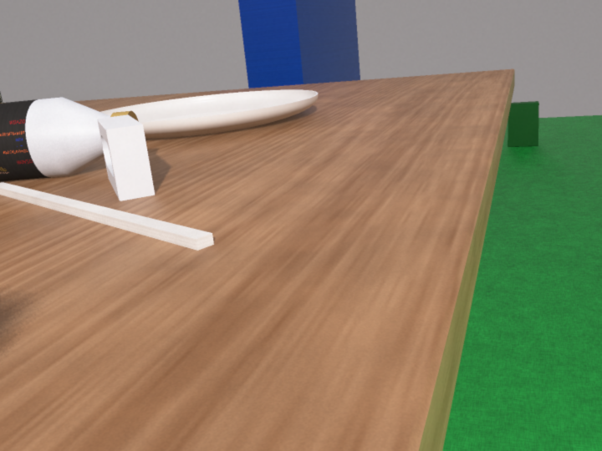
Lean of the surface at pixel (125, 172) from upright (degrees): 0
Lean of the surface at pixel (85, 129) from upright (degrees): 19
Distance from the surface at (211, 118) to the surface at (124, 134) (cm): 22.3
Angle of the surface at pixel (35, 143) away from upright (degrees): 2
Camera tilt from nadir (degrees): 73
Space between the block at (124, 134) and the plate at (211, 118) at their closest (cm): 14.1
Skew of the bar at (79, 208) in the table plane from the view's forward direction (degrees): 44
